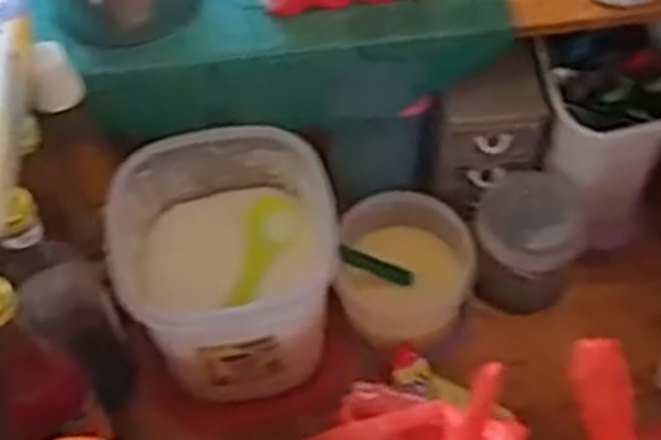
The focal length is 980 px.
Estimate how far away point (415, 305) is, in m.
0.808
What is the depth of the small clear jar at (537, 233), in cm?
84.6
